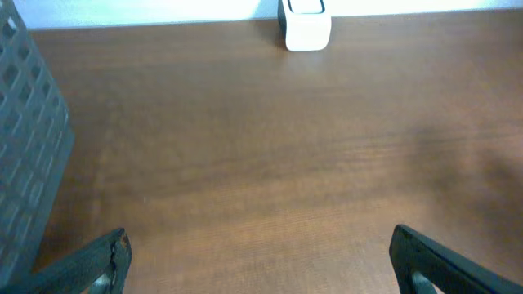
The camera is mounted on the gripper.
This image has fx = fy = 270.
how far the grey slatted basket at (x=35, y=130) from gripper fingers
Round it.
Around 31 centimetres to the grey slatted basket at (x=35, y=130).
